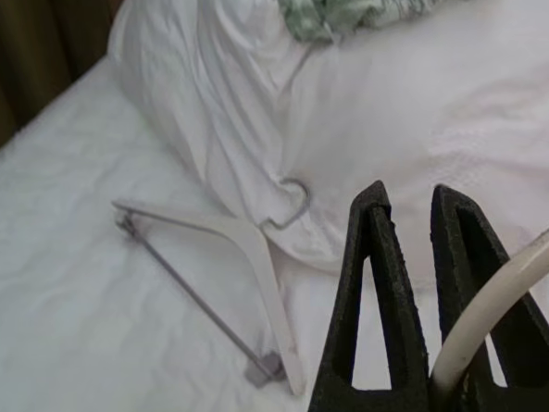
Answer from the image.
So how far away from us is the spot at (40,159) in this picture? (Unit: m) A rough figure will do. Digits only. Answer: 1.12
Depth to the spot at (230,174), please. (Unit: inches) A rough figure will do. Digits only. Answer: 39
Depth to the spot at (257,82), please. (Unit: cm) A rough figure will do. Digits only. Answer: 90
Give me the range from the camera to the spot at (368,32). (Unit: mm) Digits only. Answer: 820
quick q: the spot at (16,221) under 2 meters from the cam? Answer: Yes.
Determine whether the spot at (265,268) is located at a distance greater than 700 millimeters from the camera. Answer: Yes.
